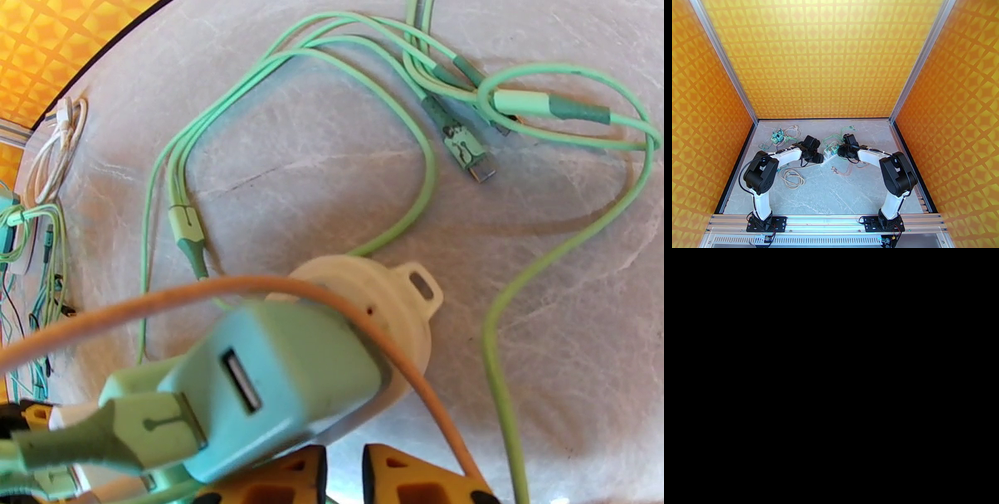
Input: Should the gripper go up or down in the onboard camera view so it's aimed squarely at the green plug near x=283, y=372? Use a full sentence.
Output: As shown by the wrist cam, the gripper reaches the green plug near x=283, y=372 in aim by moving up.
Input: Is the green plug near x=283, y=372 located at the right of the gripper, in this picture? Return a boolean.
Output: False
